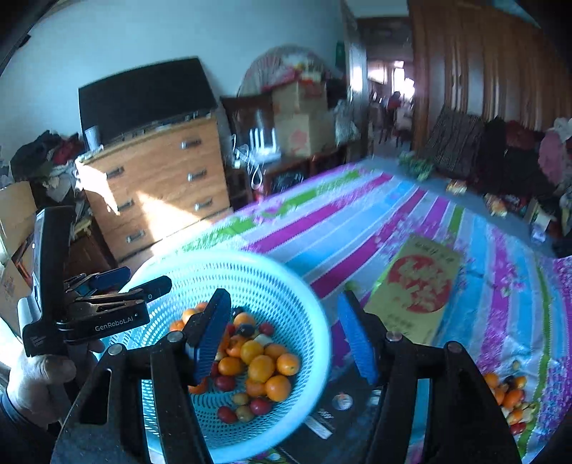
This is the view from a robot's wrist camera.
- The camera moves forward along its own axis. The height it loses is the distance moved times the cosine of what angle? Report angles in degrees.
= 54
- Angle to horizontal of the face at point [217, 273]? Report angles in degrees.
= 72
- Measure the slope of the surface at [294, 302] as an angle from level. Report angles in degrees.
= 73
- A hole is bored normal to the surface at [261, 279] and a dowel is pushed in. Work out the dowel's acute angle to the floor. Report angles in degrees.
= 19
